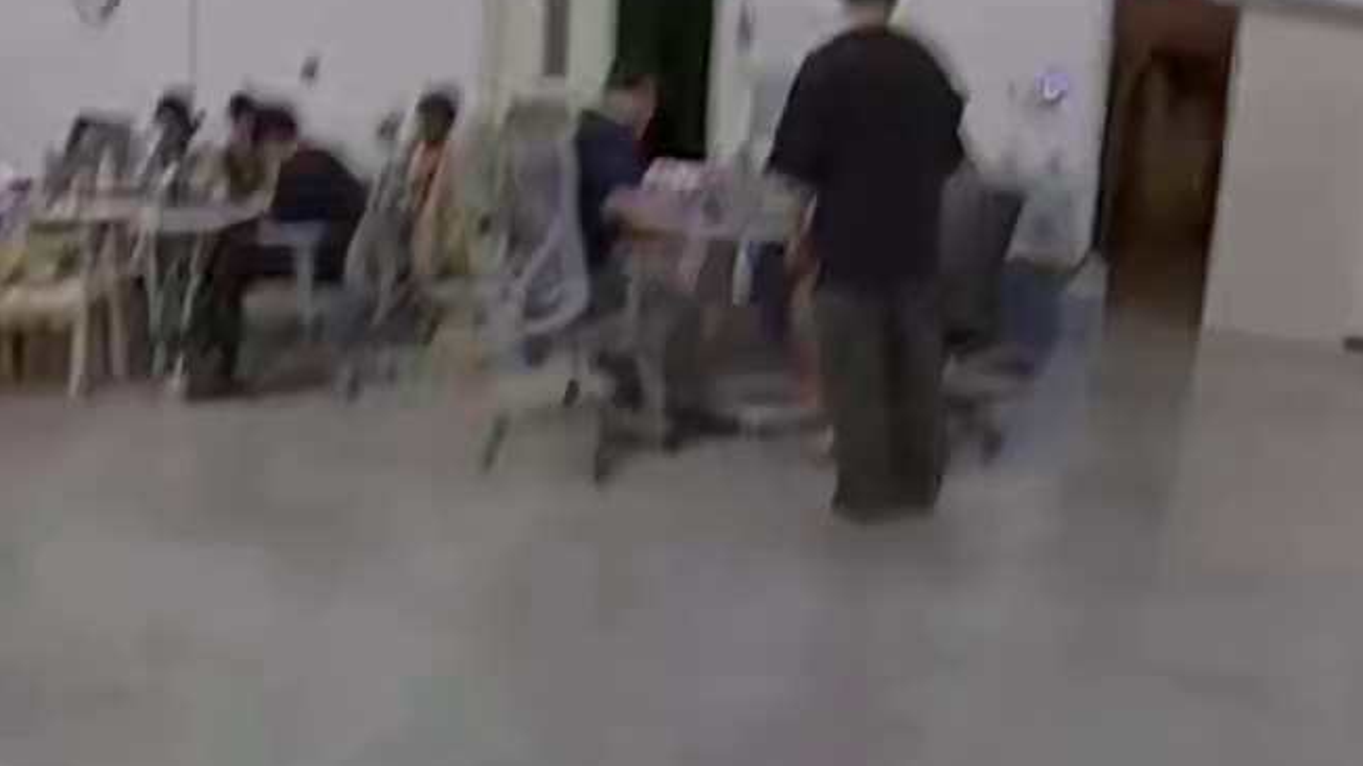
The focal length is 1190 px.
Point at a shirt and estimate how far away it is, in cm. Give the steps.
Position in the image: (867, 134)
Endpoints: (835, 283), (897, 29)
Size in pixels = sqrt((897 - 835)^2 + (283 - 29)^2) = 261 px
Actual size ≈ 75.2 cm
Depth = focal length * actual size / size in pixels = 1190 * 75.2 / 261 = 342.9 cm
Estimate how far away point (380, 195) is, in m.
4.501
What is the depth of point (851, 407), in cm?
357.6
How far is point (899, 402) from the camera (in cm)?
357.4
